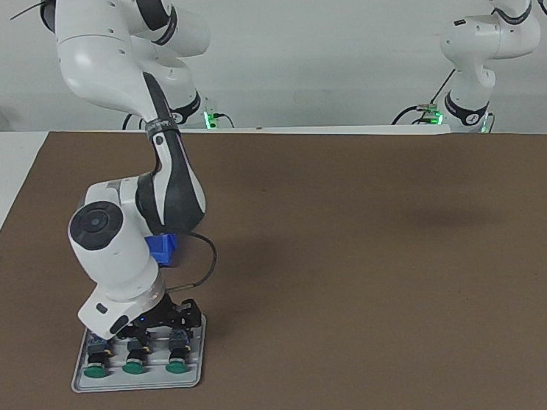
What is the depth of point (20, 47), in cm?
166.4
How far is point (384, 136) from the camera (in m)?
1.244
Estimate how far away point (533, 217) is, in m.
1.083
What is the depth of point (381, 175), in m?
1.163
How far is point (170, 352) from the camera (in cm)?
86.8
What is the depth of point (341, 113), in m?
2.014
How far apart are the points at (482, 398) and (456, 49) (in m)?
0.808
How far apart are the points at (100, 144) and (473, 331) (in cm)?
103.6
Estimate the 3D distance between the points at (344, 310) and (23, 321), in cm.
64.8
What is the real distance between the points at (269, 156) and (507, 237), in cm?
62.2
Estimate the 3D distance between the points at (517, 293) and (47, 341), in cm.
96.3
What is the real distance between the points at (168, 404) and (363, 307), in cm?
41.6
